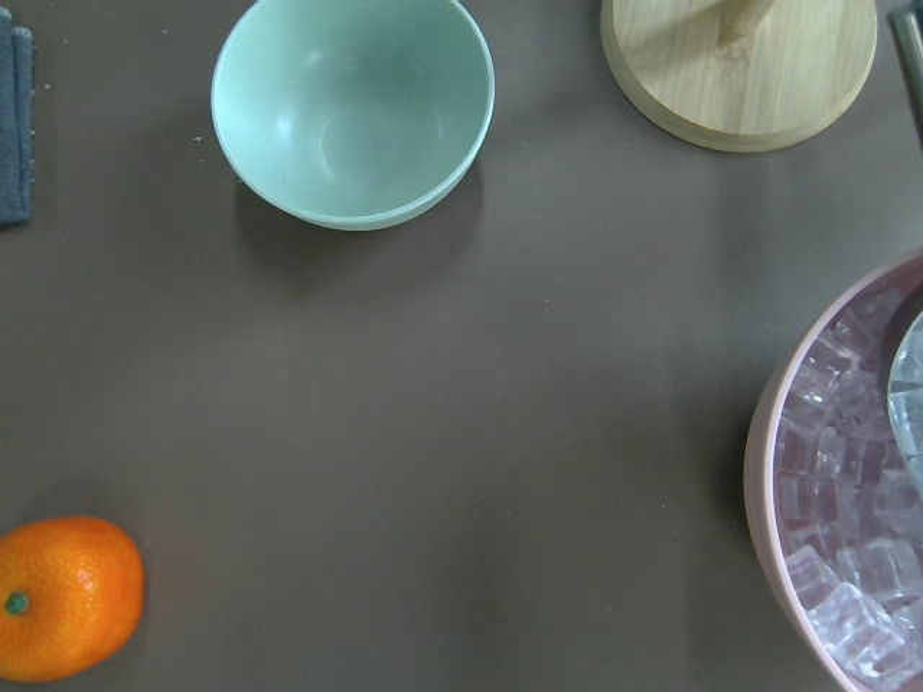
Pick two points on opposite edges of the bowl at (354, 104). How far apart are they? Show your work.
Actual size ≈ 13.2 cm
Edge pixels: (212, 115), (491, 115)
Size in the image = 491 − 212 = 279 px
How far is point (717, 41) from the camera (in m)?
0.363
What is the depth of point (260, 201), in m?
0.369
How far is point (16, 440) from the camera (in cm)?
35.0
